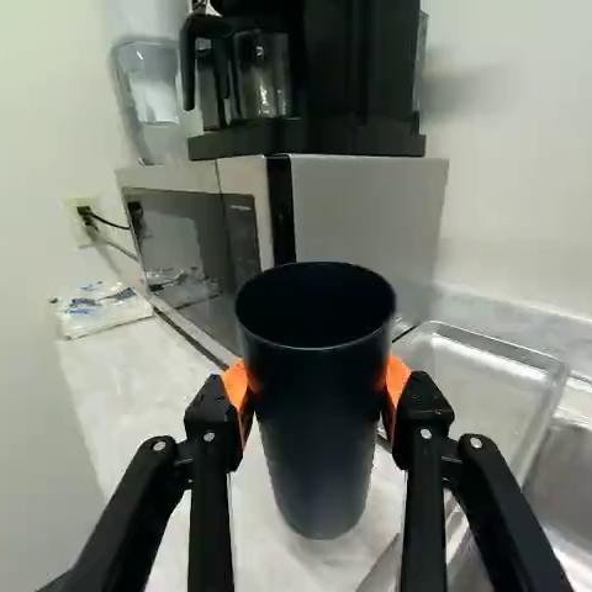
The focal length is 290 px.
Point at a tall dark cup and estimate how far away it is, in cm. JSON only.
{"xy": [316, 320], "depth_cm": 17.7}
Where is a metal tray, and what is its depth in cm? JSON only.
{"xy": [502, 387], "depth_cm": 44.3}
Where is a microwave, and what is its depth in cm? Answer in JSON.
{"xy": [213, 222], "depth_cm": 34.7}
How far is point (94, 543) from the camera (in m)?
0.09
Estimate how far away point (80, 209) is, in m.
0.65
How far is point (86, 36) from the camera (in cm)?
58.1
